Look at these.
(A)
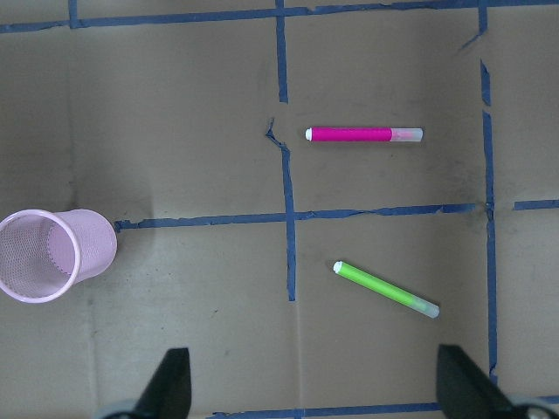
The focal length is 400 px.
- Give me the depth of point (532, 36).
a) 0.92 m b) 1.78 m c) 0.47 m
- c
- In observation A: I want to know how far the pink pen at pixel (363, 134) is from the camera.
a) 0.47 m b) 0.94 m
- a
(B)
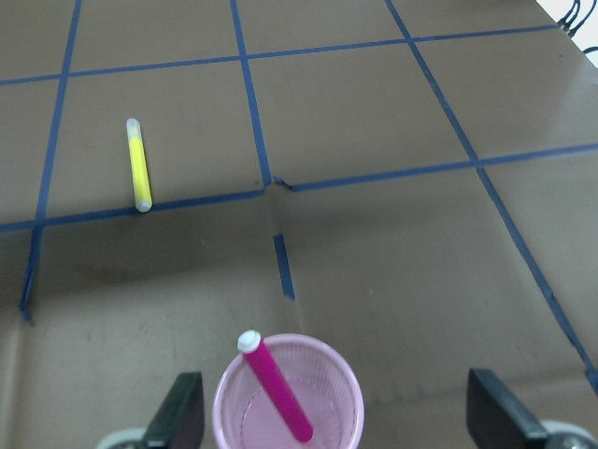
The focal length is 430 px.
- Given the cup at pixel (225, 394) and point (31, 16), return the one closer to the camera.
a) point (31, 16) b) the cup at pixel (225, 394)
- b
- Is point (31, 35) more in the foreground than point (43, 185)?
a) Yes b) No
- b
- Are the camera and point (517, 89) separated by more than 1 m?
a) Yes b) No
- b
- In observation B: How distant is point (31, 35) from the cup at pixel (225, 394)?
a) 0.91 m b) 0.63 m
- b
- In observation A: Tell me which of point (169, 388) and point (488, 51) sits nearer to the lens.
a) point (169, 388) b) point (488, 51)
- a
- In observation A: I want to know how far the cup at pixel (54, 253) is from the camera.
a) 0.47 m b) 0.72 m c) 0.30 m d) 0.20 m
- a
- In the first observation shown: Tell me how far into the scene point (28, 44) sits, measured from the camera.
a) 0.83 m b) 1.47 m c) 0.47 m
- c
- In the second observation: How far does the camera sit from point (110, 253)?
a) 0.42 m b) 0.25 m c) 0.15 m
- a
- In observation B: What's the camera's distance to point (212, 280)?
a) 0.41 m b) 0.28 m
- a
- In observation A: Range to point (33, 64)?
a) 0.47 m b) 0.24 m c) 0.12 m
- a
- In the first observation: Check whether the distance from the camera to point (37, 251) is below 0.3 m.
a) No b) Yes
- a
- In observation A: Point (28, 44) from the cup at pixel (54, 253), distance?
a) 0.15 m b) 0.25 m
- b
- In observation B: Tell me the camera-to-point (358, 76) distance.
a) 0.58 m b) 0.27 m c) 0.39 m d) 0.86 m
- a
